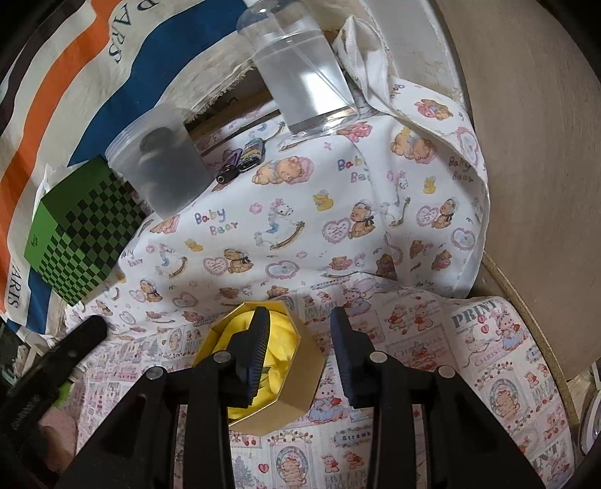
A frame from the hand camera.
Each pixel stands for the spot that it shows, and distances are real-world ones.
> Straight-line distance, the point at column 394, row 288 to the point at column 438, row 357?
~8.3 cm
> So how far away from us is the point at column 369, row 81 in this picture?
The depth is 14.9 cm.
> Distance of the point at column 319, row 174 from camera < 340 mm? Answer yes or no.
yes
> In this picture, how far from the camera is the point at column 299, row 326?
18.1 cm, roughly.
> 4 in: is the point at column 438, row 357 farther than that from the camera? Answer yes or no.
yes
